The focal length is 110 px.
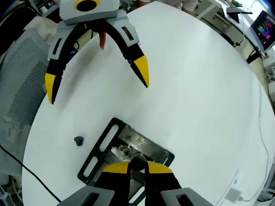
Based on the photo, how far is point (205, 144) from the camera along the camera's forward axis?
187 mm

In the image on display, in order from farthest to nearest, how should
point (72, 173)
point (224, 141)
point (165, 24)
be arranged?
point (165, 24) > point (224, 141) > point (72, 173)

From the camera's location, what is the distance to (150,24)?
0.856 ft

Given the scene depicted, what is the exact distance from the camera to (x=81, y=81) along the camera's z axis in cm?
20.5

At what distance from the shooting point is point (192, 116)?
20.0cm

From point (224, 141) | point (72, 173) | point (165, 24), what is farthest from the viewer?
point (165, 24)

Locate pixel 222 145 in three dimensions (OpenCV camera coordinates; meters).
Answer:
(0.212, 0.099, 0.188)

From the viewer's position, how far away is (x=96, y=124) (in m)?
0.186

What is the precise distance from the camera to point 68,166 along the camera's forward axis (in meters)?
0.161

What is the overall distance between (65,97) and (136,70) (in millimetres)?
161

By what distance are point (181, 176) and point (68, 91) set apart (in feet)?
0.984

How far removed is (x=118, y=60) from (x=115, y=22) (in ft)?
0.336

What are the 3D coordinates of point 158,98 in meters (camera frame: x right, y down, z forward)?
(0.040, -0.009, 0.205)

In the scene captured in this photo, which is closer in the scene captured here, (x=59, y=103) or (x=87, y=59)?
(x=59, y=103)

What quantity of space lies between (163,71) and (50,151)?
0.313 metres

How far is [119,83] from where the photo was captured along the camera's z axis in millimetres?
207

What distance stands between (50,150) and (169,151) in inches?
10.11

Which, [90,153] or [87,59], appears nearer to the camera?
[90,153]

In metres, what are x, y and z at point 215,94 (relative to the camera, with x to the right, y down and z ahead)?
(0.192, -0.025, 0.217)

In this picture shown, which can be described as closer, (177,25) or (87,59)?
(87,59)

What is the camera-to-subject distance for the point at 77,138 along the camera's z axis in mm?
167

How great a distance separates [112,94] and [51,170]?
235 mm

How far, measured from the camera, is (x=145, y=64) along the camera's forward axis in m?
0.151
